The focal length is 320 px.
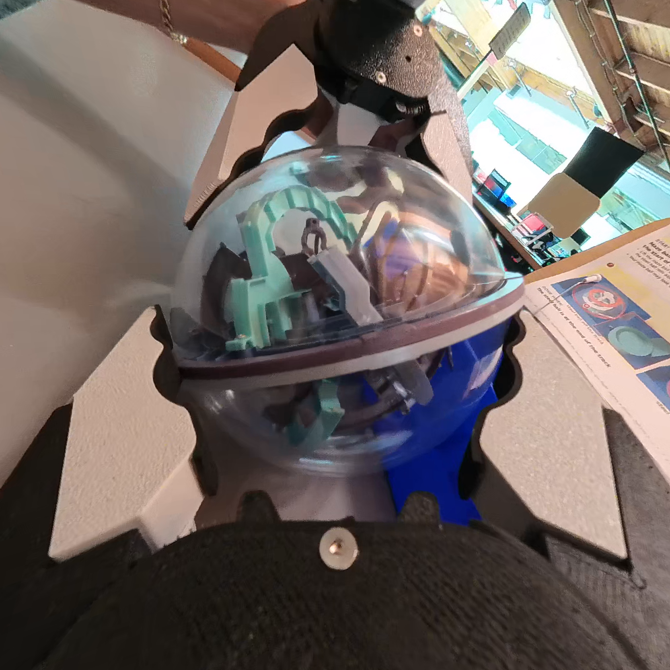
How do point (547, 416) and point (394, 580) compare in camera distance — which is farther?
point (547, 416)

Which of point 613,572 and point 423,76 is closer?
point 613,572

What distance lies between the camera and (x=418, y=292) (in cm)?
10.1

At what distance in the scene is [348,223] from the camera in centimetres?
10.7

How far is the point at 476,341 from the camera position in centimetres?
10.8

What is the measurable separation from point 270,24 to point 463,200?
0.421ft

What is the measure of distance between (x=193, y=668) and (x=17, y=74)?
1.278ft

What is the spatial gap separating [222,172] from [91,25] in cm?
43.7

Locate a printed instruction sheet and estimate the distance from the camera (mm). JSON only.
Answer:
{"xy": [641, 333], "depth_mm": 330}

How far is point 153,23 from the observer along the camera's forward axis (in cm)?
21.0

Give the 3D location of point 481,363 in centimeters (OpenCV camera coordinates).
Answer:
(5.2, 1.0, 11.4)

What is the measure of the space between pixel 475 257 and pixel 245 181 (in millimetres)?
91

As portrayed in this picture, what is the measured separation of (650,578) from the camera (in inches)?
2.00

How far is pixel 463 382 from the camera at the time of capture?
11.4 centimetres

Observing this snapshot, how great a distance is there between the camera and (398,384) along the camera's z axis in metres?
0.105

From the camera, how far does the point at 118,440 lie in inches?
2.81

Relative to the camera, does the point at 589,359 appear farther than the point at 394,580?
Yes

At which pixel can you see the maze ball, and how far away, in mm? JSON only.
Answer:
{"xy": [411, 254], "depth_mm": 105}

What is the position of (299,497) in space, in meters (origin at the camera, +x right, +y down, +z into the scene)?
(-0.019, 0.090, 0.185)
